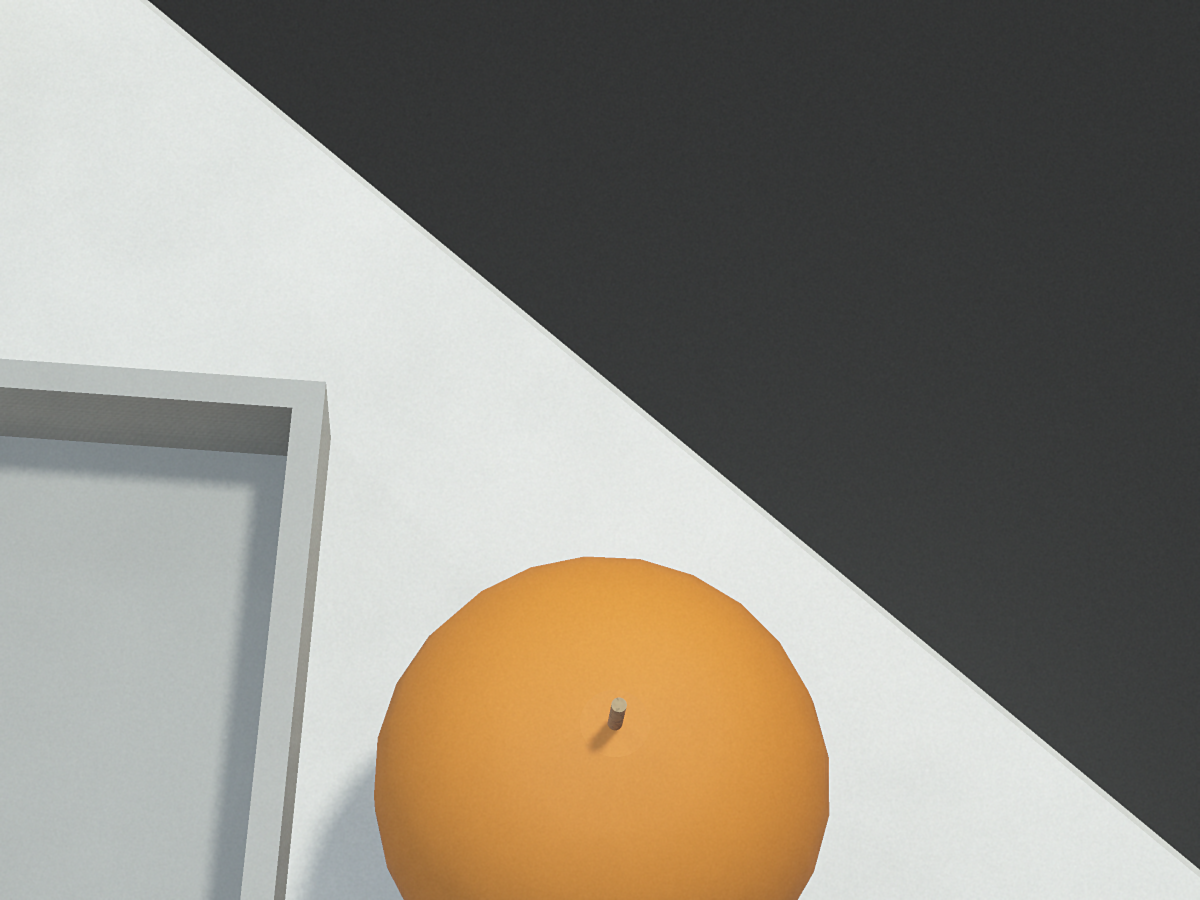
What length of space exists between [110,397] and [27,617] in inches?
1.82

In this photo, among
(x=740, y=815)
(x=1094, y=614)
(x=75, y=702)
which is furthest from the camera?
(x=1094, y=614)

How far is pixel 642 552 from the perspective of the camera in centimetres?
52.9

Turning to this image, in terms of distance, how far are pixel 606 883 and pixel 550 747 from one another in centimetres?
2.4

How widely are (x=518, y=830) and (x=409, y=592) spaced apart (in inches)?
3.84

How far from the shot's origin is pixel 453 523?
0.529 meters

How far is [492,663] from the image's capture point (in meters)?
0.446

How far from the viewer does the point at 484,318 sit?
1.795ft

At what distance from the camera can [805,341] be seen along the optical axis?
1.508 metres

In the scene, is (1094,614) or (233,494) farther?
(1094,614)

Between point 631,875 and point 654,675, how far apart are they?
3.3 centimetres

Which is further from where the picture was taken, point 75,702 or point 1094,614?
point 1094,614

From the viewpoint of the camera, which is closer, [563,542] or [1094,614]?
[563,542]

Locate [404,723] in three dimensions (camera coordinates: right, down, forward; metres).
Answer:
(-0.034, 0.047, 0.454)

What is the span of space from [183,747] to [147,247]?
10.9cm

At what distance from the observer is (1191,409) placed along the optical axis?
150.6 centimetres

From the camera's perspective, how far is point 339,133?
154.3 cm

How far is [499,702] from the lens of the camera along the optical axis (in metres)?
0.441

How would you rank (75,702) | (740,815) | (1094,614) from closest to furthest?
(740,815) → (75,702) → (1094,614)

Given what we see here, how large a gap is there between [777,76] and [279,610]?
1.125 meters

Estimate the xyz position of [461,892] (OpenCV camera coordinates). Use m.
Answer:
(-0.023, 0.074, 0.443)

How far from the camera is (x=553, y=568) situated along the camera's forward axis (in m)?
0.466

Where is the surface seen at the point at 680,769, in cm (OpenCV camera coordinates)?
(1.3, 5.3, 43.7)
